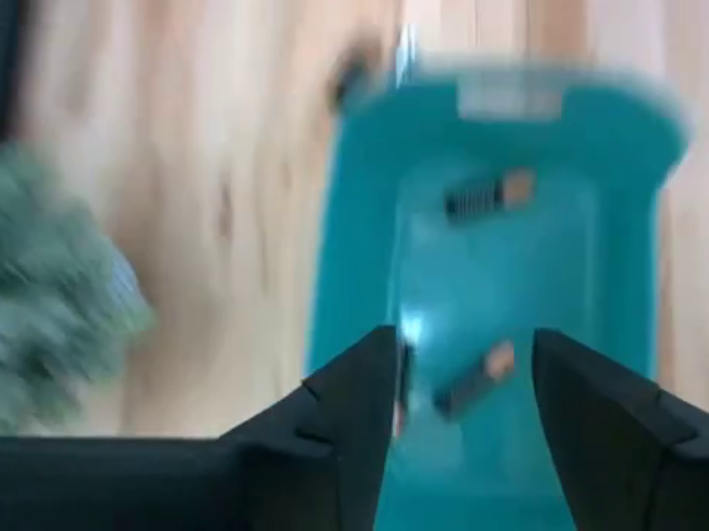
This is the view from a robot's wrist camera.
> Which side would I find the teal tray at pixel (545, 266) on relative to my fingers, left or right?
For the teal tray, it's right.
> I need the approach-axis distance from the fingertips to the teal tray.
The teal tray: 6.0 inches.
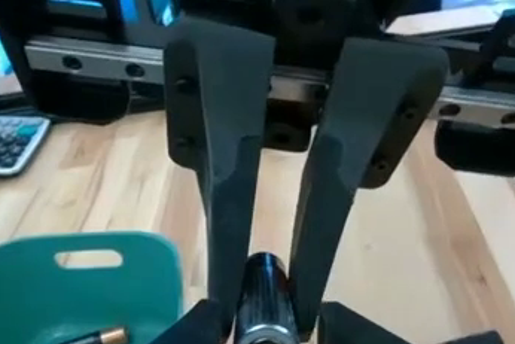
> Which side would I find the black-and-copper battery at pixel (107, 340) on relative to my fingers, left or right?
For the black-and-copper battery at pixel (107, 340), it's left.
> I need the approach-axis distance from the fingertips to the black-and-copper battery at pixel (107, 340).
The black-and-copper battery at pixel (107, 340): 7.3 inches.
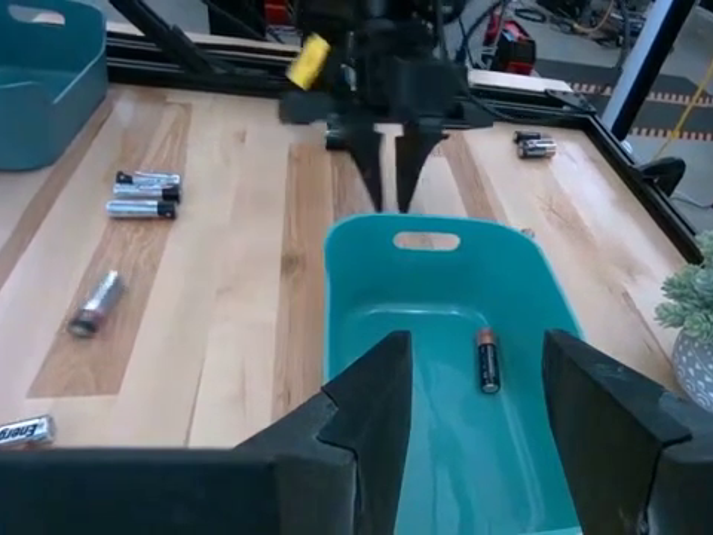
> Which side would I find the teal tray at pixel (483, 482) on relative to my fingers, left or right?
For the teal tray at pixel (483, 482), it's right.
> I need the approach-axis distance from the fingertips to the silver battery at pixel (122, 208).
The silver battery at pixel (122, 208): 10.9 inches.
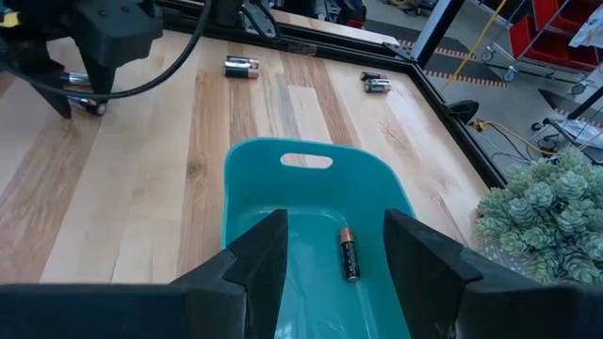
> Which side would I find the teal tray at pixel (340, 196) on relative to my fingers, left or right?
For the teal tray, it's right.
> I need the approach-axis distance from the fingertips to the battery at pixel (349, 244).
The battery at pixel (349, 244): 5.7 inches.
